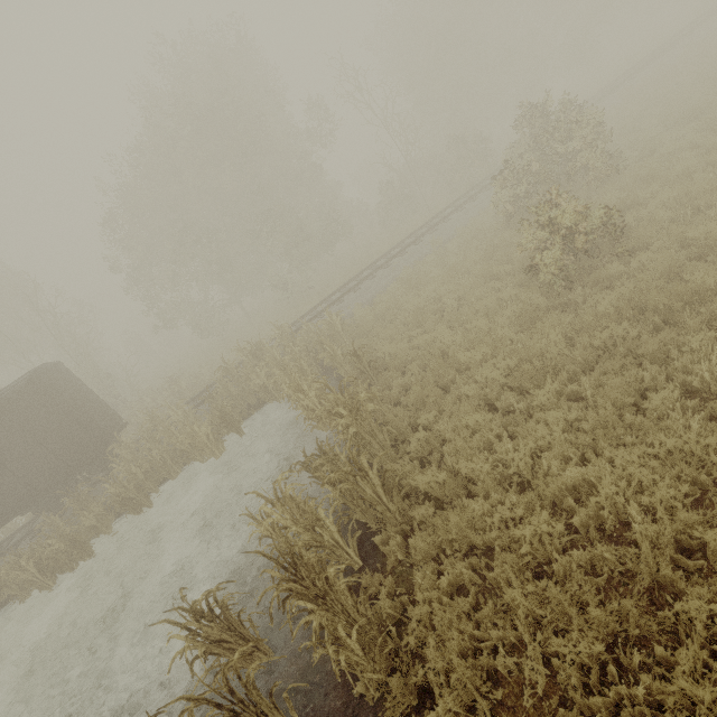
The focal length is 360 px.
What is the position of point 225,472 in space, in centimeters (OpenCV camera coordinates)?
(-428, 366, 1155)

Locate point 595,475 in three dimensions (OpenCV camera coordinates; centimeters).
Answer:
(312, 154, 472)

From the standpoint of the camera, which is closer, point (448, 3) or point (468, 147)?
point (468, 147)

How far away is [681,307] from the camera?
19.3ft

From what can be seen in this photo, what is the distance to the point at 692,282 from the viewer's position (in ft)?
20.6

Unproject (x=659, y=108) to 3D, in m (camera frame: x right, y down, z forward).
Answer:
(12.75, -10.61, 15.20)

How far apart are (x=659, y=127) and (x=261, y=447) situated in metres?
18.3

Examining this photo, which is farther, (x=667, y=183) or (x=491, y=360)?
(x=667, y=183)

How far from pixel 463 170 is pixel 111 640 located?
2708cm

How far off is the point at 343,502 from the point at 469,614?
7.67ft

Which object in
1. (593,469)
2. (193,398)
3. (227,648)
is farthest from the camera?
(193,398)

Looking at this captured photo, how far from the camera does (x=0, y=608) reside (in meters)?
12.2

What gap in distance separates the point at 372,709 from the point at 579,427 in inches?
190

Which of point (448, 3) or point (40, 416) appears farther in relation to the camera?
point (448, 3)

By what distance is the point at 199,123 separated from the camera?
892 inches

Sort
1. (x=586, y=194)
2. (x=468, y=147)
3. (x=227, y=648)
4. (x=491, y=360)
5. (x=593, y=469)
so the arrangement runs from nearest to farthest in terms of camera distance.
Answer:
(x=593, y=469) < (x=227, y=648) < (x=491, y=360) < (x=586, y=194) < (x=468, y=147)

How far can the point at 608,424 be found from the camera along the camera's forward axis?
521 cm

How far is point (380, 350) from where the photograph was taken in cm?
1155

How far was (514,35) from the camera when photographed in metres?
31.1

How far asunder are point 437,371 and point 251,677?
6.32 metres

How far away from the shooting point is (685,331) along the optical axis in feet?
18.4

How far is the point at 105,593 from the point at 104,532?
3034 mm

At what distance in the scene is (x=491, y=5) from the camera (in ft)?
94.1
